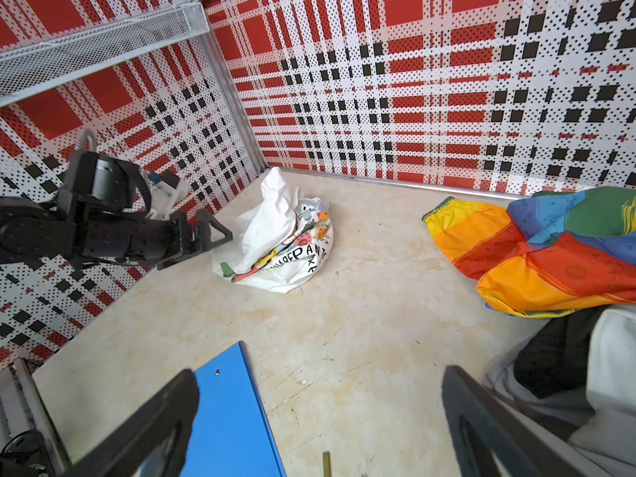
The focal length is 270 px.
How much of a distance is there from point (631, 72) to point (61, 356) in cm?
106.0

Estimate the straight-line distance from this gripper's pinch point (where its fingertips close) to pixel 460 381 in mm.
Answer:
46

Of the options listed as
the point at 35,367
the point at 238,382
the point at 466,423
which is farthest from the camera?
the point at 35,367

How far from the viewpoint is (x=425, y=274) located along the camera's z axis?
0.452 meters

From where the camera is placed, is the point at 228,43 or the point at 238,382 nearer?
the point at 238,382

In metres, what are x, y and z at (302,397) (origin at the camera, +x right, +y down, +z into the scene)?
(-0.020, 0.201, 0.368)

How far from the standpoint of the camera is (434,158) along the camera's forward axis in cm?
61.7

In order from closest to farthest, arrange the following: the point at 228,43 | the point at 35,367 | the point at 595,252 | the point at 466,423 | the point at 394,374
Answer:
the point at 466,423, the point at 595,252, the point at 394,374, the point at 35,367, the point at 228,43

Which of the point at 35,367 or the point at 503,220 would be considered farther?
the point at 35,367

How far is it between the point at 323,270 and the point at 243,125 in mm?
583

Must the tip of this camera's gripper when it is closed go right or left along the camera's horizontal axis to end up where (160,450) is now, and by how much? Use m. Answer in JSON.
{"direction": "left", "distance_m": 0.048}

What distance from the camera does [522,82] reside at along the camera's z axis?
1.446 feet

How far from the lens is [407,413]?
0.324m

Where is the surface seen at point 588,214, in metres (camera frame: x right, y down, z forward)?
(0.319, -0.027, 0.307)

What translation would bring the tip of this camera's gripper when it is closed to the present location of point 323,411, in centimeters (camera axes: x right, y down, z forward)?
(0.7, 16.0, 25.4)

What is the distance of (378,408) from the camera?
0.336 m

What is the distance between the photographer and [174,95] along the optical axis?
695 millimetres

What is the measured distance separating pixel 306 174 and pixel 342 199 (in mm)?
237

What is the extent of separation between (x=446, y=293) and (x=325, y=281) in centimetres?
20.4

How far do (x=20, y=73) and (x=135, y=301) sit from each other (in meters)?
0.430

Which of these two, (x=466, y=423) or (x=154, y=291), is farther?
(x=154, y=291)

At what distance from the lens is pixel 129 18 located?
57.5 centimetres

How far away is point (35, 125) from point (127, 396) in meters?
0.500

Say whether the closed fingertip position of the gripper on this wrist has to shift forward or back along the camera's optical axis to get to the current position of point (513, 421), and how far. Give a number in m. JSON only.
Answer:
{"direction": "back", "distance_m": 0.027}

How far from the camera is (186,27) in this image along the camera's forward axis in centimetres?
64.0

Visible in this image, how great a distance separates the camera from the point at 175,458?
0.085 metres

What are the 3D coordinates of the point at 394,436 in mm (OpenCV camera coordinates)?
(89, 214, 312)
